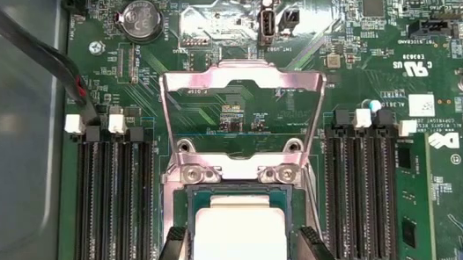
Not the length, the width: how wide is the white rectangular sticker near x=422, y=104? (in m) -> 0.013
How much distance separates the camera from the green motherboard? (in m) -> 0.182
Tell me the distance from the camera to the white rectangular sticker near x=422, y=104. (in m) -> 0.178
